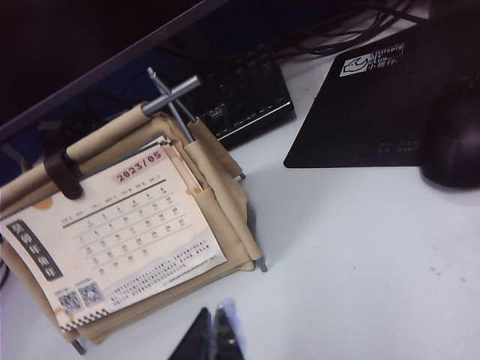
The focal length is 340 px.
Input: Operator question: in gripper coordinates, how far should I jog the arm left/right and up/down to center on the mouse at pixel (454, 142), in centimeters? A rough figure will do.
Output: Right by 15 centimetres / down by 2 centimetres.
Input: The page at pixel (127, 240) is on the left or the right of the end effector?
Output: Left.
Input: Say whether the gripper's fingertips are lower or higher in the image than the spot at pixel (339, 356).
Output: Higher.
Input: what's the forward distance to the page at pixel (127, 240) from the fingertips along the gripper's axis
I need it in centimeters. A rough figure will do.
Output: 15 centimetres.
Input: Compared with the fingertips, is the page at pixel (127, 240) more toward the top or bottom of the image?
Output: Top.
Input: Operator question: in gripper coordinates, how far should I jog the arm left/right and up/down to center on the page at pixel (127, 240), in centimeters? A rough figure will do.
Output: Left by 9 centimetres / down by 11 centimetres.
